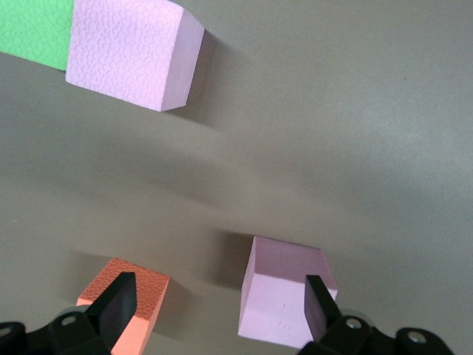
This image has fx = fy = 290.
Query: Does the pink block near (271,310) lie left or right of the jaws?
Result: right
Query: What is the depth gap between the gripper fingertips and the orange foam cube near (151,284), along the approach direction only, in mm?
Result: approximately 97 mm
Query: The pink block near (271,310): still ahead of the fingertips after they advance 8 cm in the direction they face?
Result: no
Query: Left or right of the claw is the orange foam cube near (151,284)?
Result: left
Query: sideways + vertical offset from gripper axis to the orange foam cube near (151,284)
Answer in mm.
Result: left 71 mm; down 43 mm
